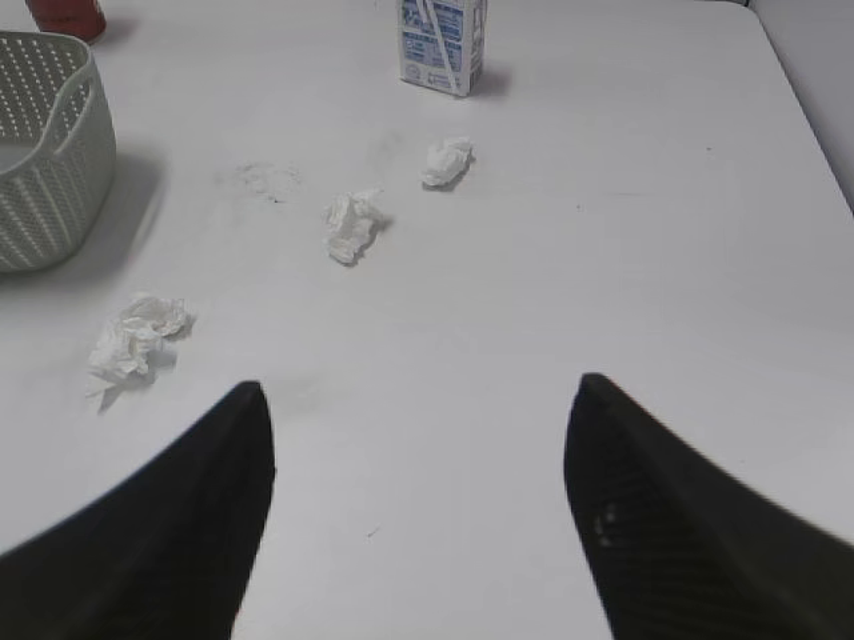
> how much further does the gripper need to advance to be level with the basket near x=46, y=187
255 mm.
> Which direction and how far sideways to align the fingertips with the basket near x=46, y=187?
Left: 199 mm.
